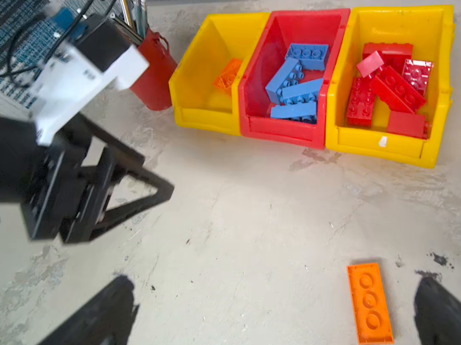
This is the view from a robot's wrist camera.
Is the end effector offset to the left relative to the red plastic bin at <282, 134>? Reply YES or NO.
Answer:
YES
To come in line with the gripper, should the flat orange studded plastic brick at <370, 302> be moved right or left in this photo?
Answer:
left
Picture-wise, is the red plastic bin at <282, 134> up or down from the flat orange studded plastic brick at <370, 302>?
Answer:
up
